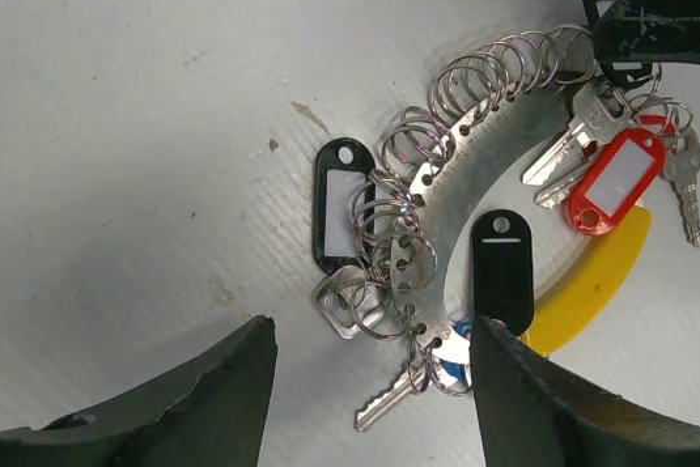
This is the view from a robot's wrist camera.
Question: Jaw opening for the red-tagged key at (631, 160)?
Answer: about 2.2 centimeters

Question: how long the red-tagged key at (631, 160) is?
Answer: about 5.0 centimeters

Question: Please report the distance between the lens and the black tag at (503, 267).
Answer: about 19.5 centimeters

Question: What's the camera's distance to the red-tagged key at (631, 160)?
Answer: about 20.5 centimeters

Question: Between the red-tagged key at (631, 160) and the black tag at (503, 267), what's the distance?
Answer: about 7.0 centimeters

